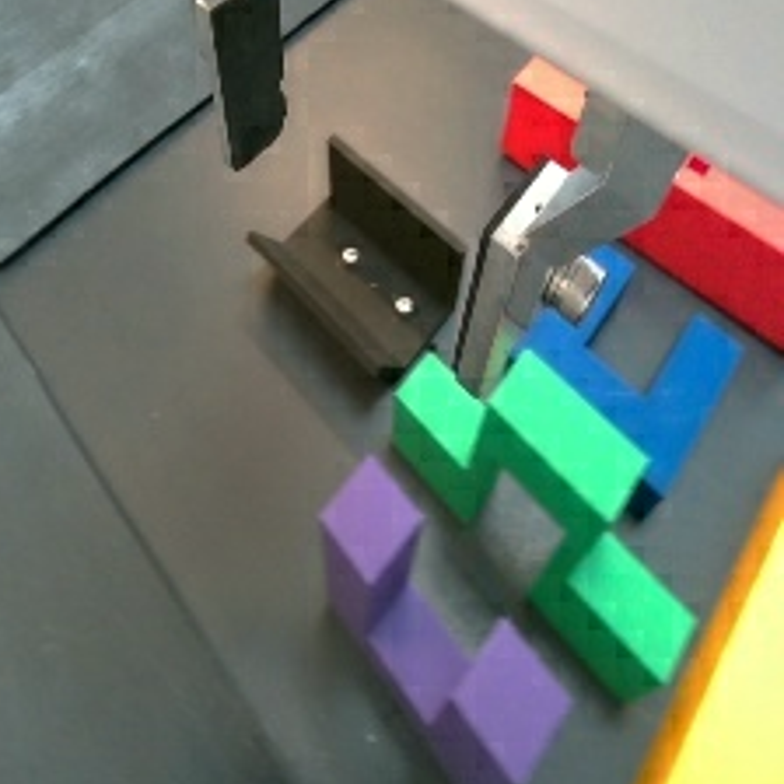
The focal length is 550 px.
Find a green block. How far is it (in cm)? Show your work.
Pixel: (631, 631)
Endpoints: (577, 654), (654, 577)
Apparent size = √((654 − 577)² + (654 − 577)²) = 109 px
Actual size ≈ 5.1 cm
Distance from the camera = focal length × actual size / apparent size = 550 × 5.1 / 109 = 25.7 cm
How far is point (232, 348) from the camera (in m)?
0.38
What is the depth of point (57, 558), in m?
0.28
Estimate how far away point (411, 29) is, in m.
0.52
